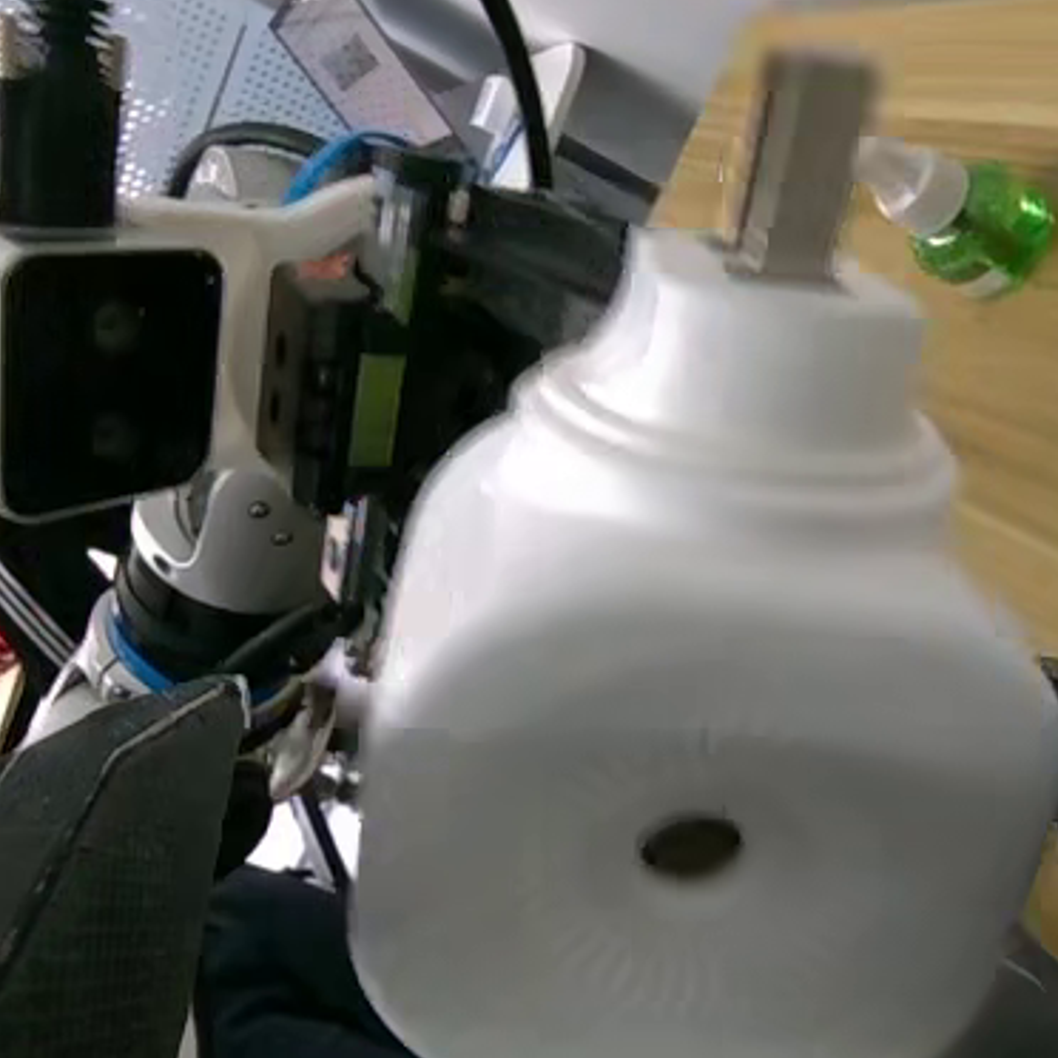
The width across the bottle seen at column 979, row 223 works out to 4.0 cm.
